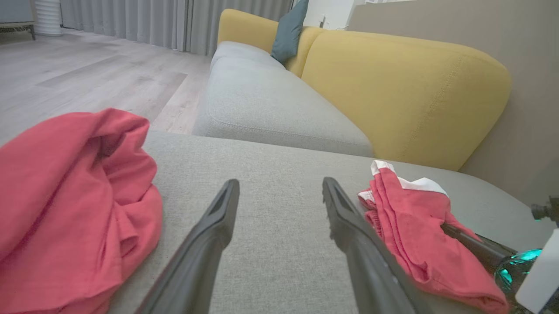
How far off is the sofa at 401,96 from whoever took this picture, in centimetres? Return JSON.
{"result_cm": 66.7}
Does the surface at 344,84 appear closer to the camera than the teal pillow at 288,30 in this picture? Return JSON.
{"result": true}
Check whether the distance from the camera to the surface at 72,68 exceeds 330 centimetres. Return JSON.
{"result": false}
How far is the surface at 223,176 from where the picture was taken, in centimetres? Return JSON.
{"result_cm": 28.3}
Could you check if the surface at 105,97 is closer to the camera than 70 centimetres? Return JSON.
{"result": false}
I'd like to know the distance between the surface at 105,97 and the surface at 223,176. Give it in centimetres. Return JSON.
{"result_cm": 143.2}
